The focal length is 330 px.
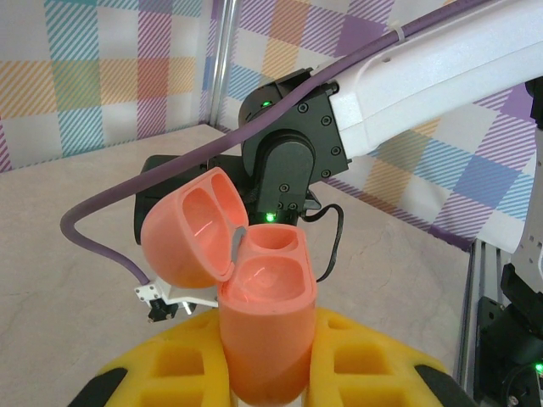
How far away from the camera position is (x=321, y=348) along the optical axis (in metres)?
0.07

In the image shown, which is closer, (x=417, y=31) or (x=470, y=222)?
(x=417, y=31)

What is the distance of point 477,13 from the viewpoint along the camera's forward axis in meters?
0.20

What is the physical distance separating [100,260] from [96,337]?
11.5 centimetres

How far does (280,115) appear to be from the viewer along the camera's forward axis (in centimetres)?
19.7

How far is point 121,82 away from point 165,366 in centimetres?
72.3

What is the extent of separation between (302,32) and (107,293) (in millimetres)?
680

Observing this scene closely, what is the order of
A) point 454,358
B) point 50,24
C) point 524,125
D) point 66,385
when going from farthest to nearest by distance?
point 524,125 → point 50,24 → point 454,358 → point 66,385

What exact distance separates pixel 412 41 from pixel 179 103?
2.386 ft

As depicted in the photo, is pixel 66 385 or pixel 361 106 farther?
pixel 66 385

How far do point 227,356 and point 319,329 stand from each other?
2.1 cm

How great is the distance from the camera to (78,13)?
0.55 metres

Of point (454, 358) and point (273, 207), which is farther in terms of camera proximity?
point (454, 358)

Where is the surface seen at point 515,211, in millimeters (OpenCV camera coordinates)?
(500, 14, 662)

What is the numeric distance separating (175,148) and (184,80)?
0.648 ft

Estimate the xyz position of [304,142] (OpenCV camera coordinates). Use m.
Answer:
(0.023, -0.037, 0.201)

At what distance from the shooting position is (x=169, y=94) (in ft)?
2.63

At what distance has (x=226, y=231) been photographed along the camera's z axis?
0.276 feet

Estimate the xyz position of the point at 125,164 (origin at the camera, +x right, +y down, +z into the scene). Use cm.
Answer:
(-27.3, -7.9, 64.4)

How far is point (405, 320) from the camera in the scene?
0.47 meters

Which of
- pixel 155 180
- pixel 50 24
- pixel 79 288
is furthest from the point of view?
pixel 50 24

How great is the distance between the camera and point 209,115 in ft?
3.13

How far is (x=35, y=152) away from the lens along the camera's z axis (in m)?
0.59
